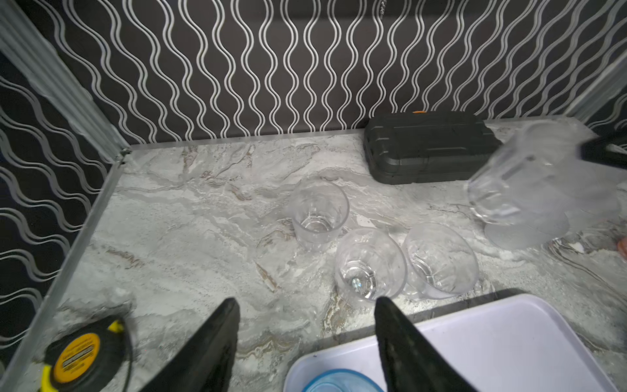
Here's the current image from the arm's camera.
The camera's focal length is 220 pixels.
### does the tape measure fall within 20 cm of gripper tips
no

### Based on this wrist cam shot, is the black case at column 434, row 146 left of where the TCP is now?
no

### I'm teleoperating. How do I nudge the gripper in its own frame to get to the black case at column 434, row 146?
right by 23.5 cm; down by 3.6 cm; forward by 33.3 cm

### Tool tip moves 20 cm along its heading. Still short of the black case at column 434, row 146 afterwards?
yes

